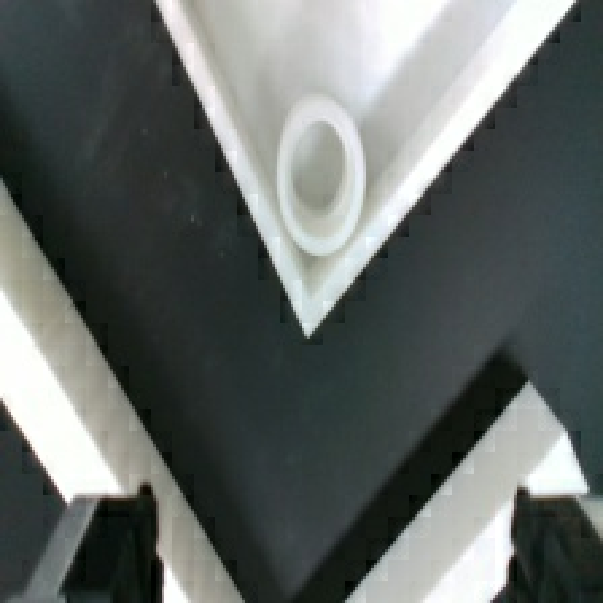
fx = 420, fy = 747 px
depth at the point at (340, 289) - 16 centimeters.
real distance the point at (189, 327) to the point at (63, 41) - 8 centimeters.
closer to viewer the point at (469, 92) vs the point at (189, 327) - The point at (469, 92).
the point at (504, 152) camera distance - 18 centimeters.
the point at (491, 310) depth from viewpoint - 20 centimeters.
